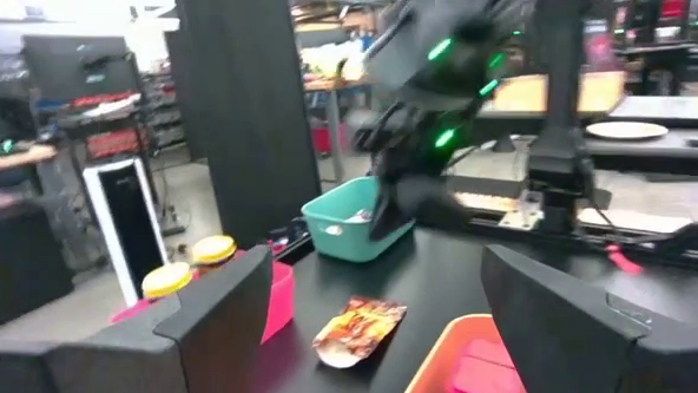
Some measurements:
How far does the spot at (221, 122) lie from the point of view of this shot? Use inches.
about 65.9 inches

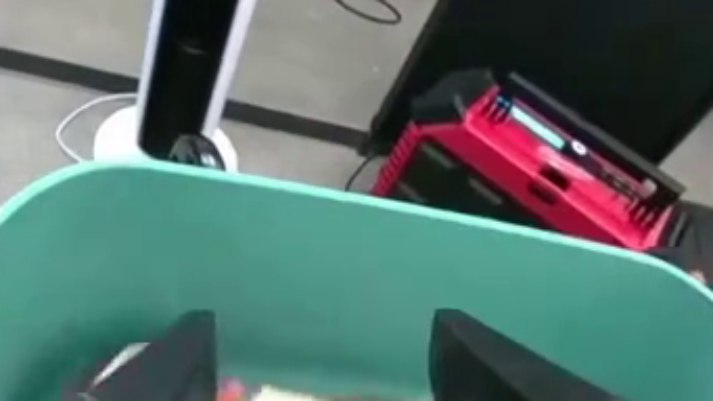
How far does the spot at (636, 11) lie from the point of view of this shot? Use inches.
about 51.2 inches

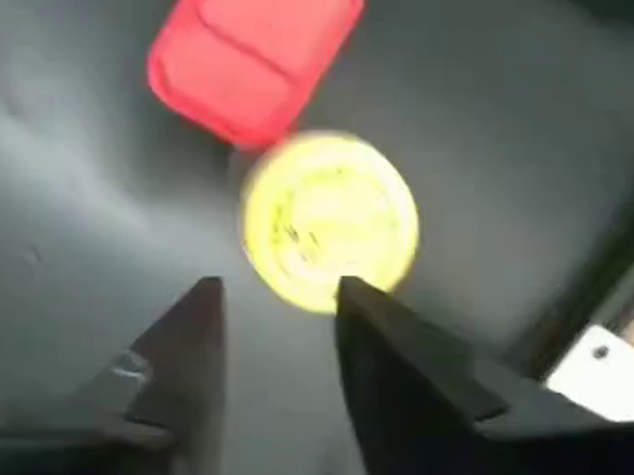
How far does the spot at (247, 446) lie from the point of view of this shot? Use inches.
about 11.7 inches

